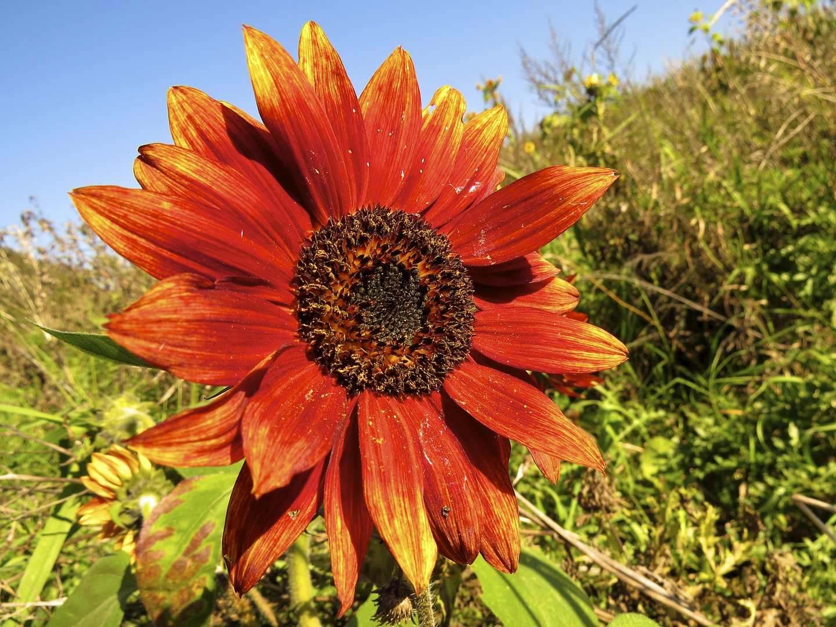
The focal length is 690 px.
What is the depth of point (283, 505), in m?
0.16
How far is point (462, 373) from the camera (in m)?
0.20
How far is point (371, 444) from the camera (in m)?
0.17
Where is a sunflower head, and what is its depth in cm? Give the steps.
Position in the image: (353, 311)
Edges: (244, 31), (461, 562)
Span in pixels = sqrt((461 - 244)^2 + (562 - 31)^2) = 574 px
Physical span: about 15.1 cm
Depth = focal length * physical span / span in pixels = 690 * 15.1 / 574 = 18.2 cm
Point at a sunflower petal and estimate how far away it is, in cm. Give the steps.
Position in the image: (178, 234)
Edges: (74, 204), (292, 269)
Span in pixels = sqrt((292 - 74)^2 + (269 - 204)^2) = 227 px
Physical span: about 5.1 cm
Depth = focal length * physical span / span in pixels = 690 * 5.1 / 227 = 15.5 cm
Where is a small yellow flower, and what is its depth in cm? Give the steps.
Position in the image: (121, 492)
Edges: (116, 549), (126, 449)
Span in pixels = sqrt((126 - 116)^2 + (549 - 449)^2) = 100 px
Physical span: about 3.2 cm
Depth = focal length * physical span / span in pixels = 690 * 3.2 / 100 = 22.1 cm
